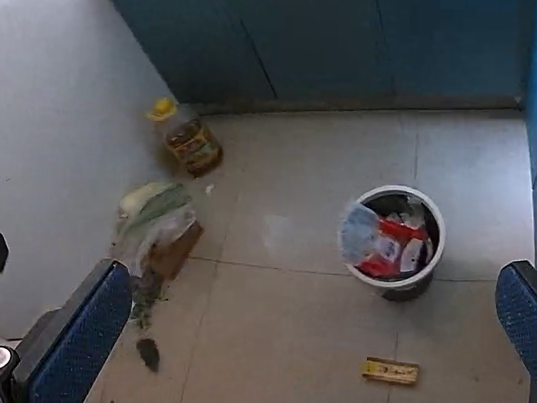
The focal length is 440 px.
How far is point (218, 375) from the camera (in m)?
1.123
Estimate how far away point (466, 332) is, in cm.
103.6
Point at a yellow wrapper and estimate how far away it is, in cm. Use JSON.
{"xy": [391, 372], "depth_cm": 101.8}
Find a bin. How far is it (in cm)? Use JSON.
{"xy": [398, 285], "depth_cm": 91.4}
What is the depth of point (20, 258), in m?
0.938
